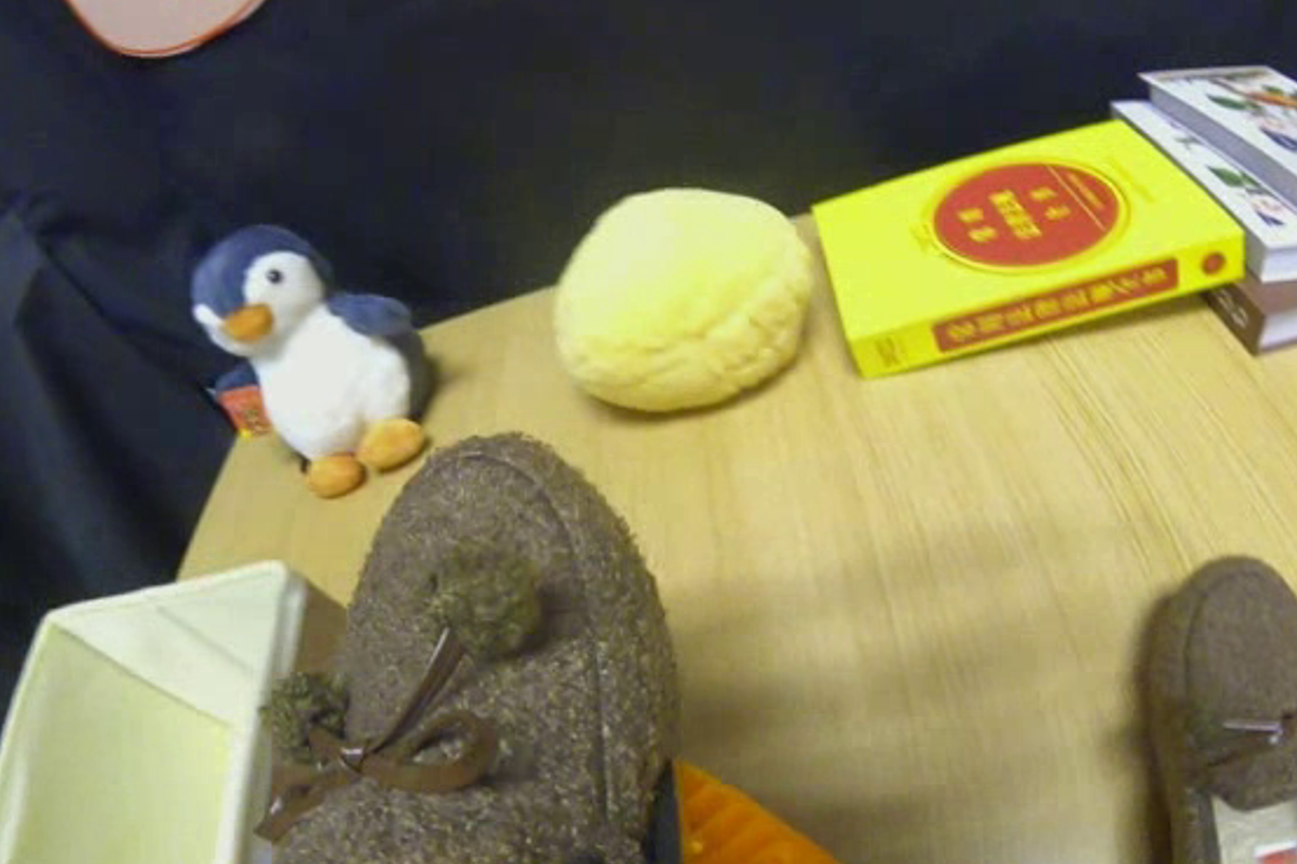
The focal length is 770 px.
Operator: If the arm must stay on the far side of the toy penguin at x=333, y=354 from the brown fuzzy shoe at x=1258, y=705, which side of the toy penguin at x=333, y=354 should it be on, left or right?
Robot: left
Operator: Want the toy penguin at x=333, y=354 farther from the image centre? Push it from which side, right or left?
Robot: right
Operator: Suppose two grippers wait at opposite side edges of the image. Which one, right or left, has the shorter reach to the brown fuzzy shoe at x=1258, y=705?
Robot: right
